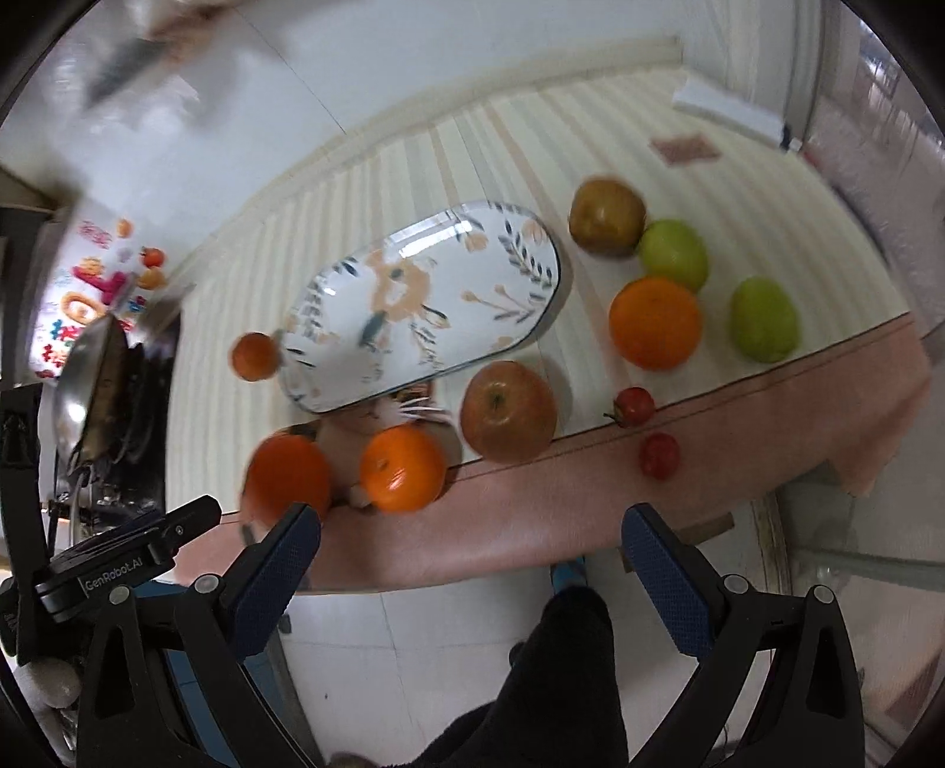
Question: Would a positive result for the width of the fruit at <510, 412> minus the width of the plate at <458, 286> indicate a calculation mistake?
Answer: yes

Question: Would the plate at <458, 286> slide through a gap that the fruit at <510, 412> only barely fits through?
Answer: no

